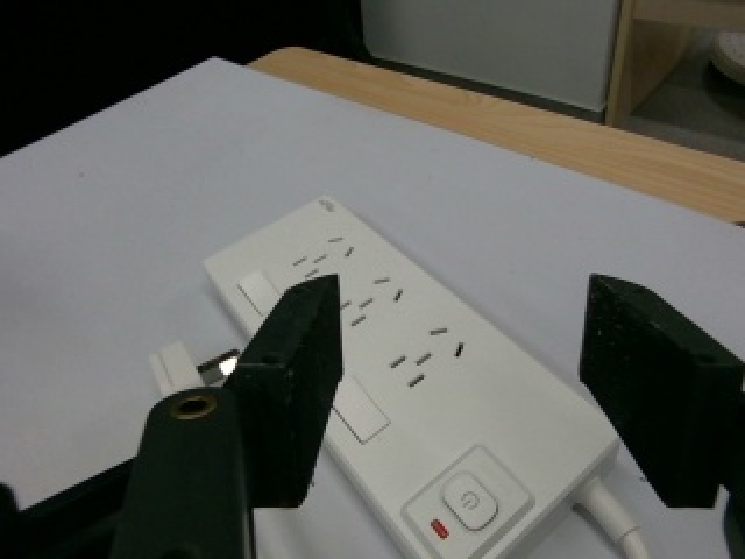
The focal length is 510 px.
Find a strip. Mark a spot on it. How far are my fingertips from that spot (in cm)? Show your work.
Where the fingertips would meet: pixel (458, 308), depth ≈ 11.2 cm
Strip: pixel (415, 350), depth ≈ 21.9 cm
Ahead = object depth - fingertip depth = 21.9 - 11.2 = 10.7 cm
Right of the fingertips ≈ -1.0 cm
Down from the fingertips ≈ 2.4 cm
Straight-line distance = sqrt(ahead^2 + right^2 + down^2) = sqrt(10.7^2 + (-1.0)^2 + 2.4^2) = 11.0 cm
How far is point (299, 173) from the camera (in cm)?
37.6
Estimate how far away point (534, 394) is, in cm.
19.8
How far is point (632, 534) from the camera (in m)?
0.17
